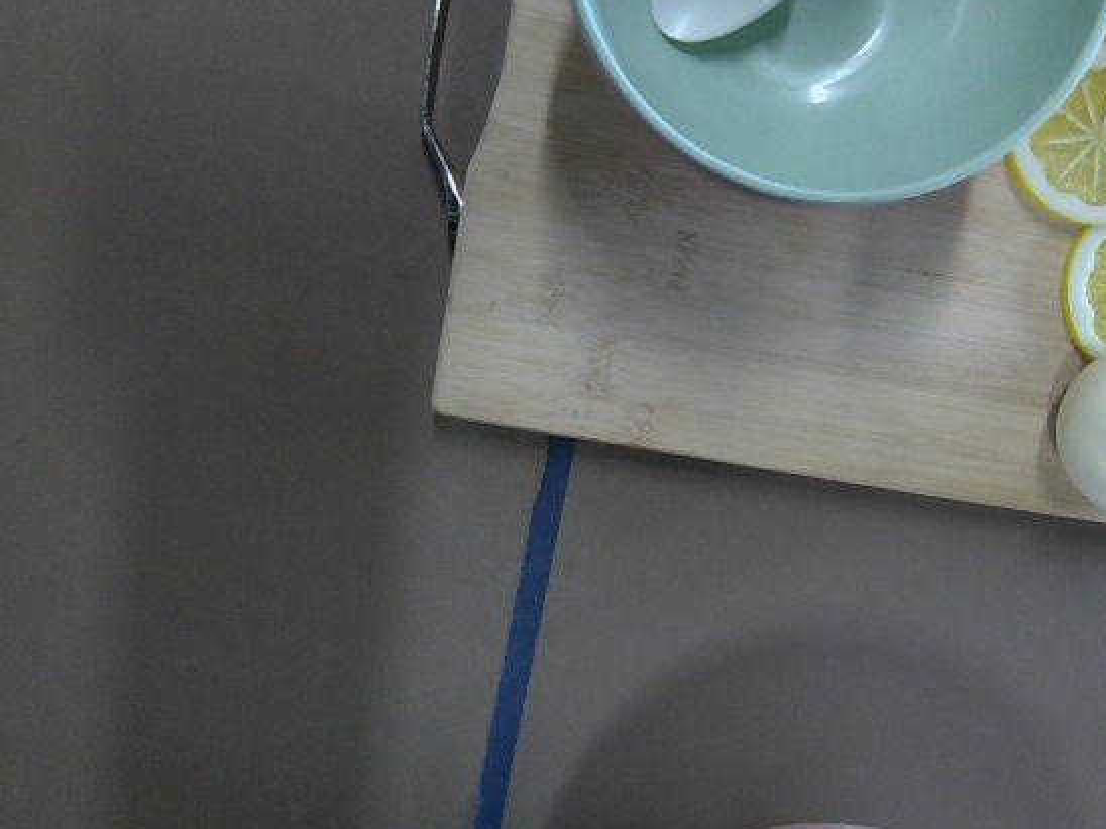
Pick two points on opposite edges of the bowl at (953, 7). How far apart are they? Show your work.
True size ≈ 12.7 cm
Edge pixels: (584, 33), (1104, 33)
Apparent size = 1104 - 584 = 520 px
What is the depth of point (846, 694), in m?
0.33
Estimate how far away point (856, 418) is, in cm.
31.1
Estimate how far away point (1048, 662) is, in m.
0.33
